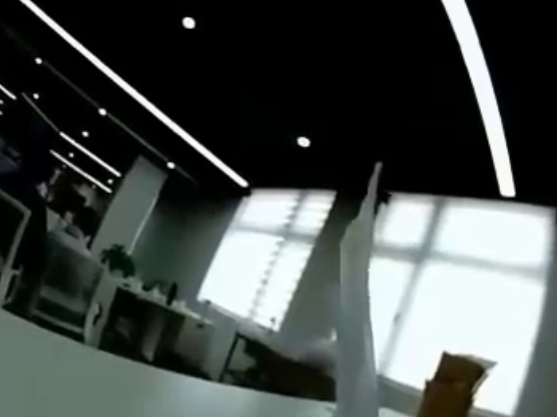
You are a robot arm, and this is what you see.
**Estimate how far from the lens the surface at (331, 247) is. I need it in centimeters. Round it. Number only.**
349

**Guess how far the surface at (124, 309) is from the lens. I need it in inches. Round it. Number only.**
133

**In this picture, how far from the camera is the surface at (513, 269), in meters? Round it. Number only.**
2.18

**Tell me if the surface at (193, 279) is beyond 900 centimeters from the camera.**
No.

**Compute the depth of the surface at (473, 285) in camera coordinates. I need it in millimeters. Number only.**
2334

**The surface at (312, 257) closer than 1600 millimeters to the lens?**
No.

